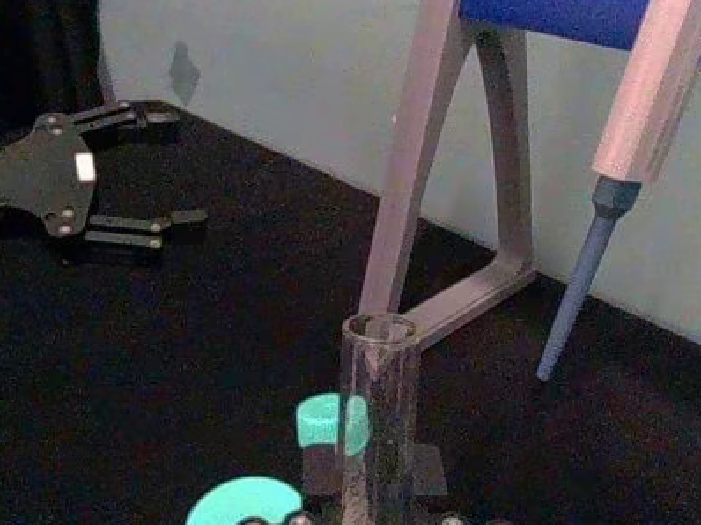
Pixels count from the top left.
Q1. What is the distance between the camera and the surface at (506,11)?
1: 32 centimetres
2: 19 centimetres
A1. 1

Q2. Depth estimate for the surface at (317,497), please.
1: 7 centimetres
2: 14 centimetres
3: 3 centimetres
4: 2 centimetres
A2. 2

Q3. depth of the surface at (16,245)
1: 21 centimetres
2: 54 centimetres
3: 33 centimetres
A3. 2

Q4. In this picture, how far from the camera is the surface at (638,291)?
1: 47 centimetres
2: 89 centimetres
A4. 1

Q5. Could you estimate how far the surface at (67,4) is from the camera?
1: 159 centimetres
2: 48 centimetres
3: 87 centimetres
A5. 3

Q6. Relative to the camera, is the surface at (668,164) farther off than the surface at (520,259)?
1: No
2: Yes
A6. 1

